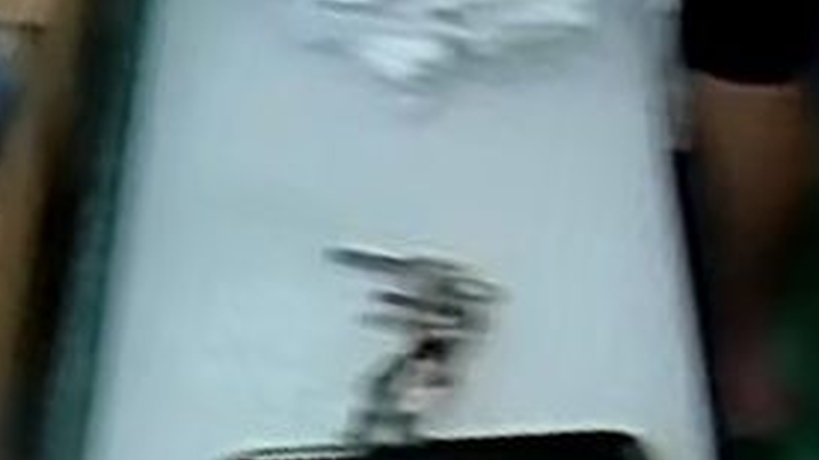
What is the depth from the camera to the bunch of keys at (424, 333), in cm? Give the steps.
Edge pixels: (410, 251), (410, 442)
Actual size parallel to the image plane: about 8.0 cm
Size in pixels = 442 - 251 = 191 px
Focal length: about 2190 px
Distance from the camera = focal length * actual size / size in pixels = 2190 * 8.0 / 191 = 91.7 cm
